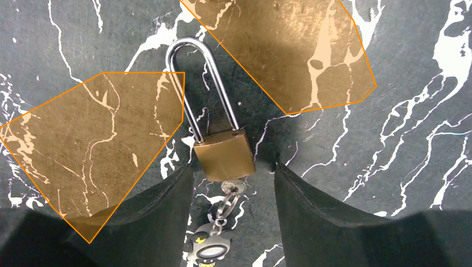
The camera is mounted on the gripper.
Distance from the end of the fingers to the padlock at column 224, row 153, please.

~18 millimeters

